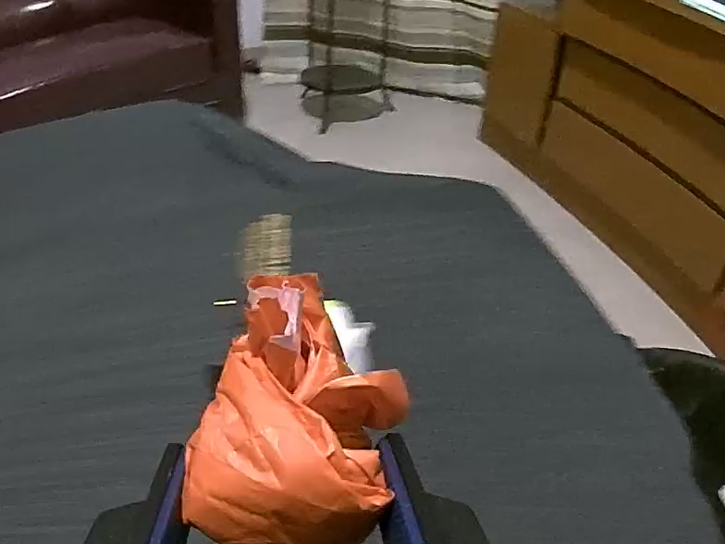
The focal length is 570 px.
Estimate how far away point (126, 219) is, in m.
0.316
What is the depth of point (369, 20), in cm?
176.4
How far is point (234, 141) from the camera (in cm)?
44.2
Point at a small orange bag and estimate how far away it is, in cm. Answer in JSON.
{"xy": [281, 482], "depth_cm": 9.6}
